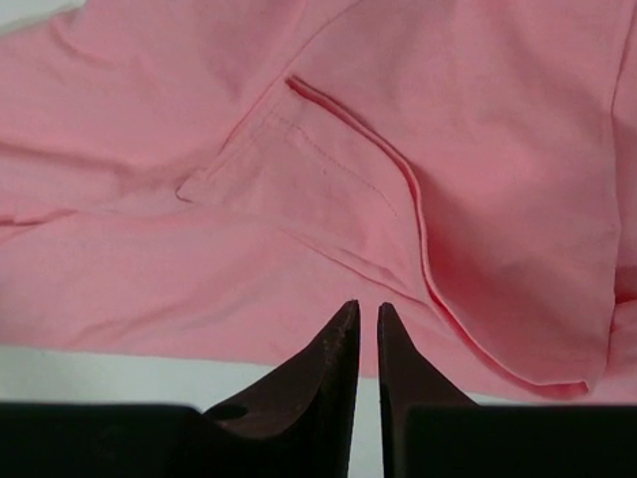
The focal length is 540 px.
**In this image, how far are the gripper's fingertips from the pink cloth located at (411, 116)?**
Approximately 0.082 m.

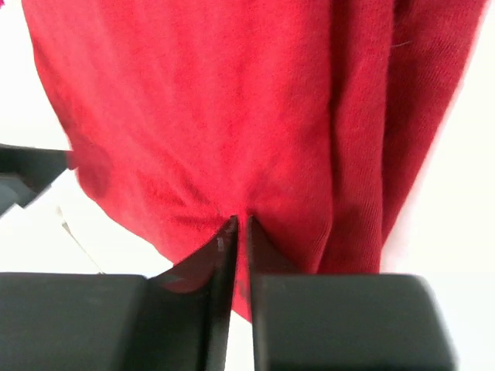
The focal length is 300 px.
**In this image, how far are the gripper's fingertips from the red cloth located at (289, 112)?**
Approximately 0.067 m.

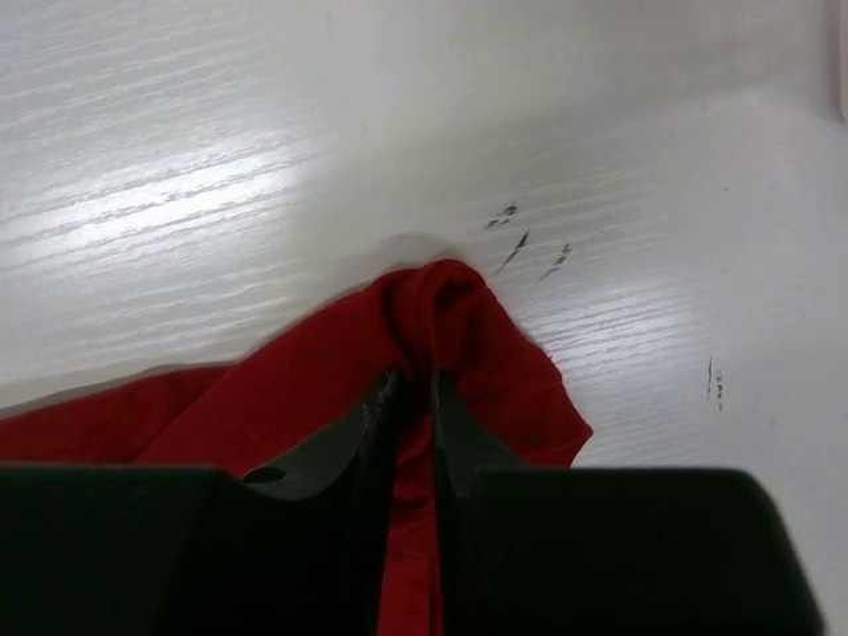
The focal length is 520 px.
**In this image, how far are the gripper's fingertips from the red cloth located at (433, 317)?**
Approximately 0.019 m.

